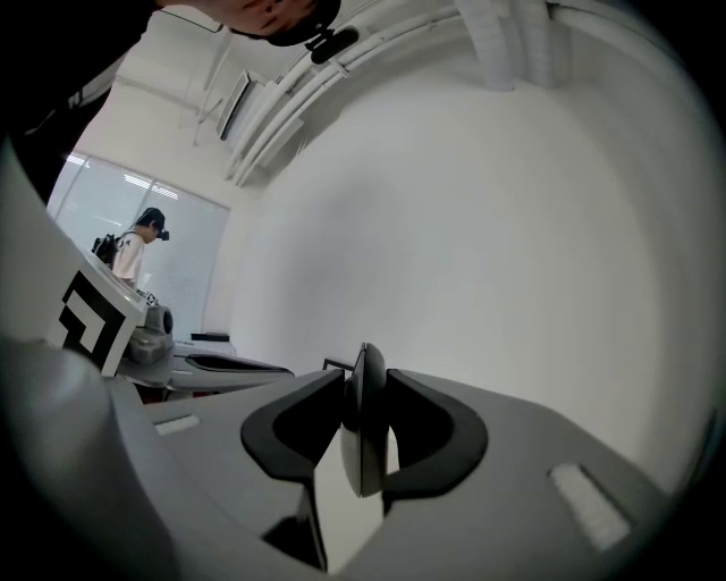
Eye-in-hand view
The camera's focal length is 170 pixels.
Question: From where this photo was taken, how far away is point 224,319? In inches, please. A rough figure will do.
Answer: About 67 in.

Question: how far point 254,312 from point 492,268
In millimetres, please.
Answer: About 1406 mm.

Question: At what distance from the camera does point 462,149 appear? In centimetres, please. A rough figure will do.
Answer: About 42 cm.

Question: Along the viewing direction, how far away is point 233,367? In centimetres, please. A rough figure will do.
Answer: About 12 cm.

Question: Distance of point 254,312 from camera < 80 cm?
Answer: No.

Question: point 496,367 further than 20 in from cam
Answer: No.

